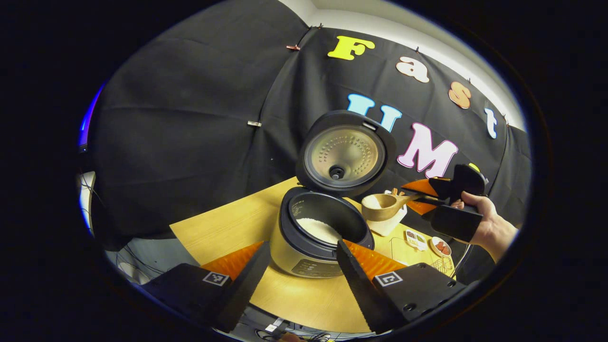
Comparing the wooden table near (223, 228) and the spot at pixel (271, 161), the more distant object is the spot at pixel (271, 161).
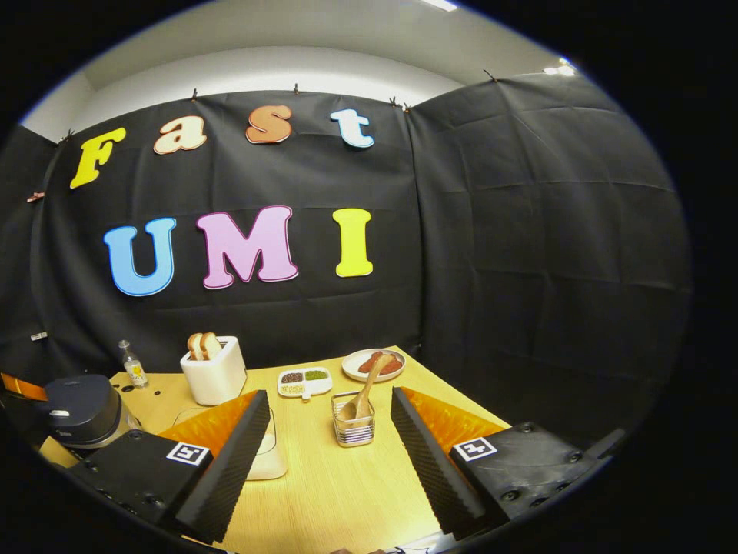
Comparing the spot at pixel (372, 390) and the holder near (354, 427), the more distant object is the spot at pixel (372, 390).
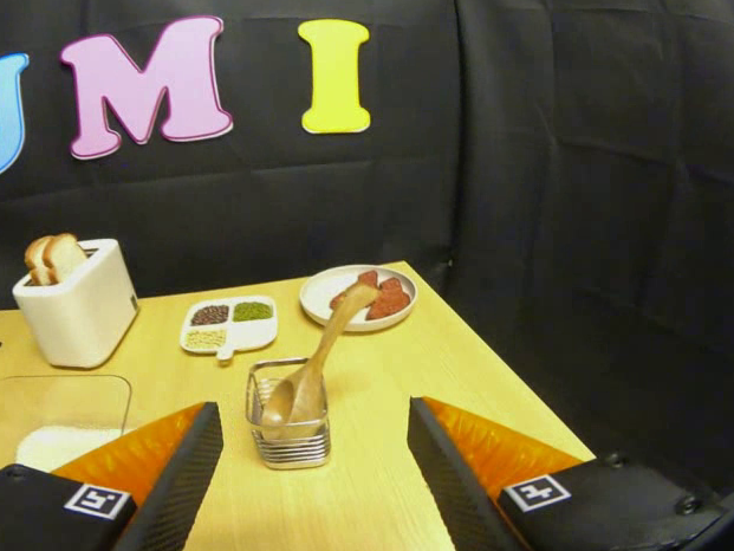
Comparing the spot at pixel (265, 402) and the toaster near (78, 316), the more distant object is the toaster near (78, 316).
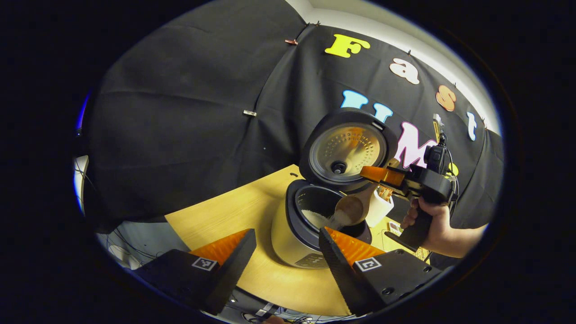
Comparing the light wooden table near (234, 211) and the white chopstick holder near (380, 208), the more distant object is the white chopstick holder.
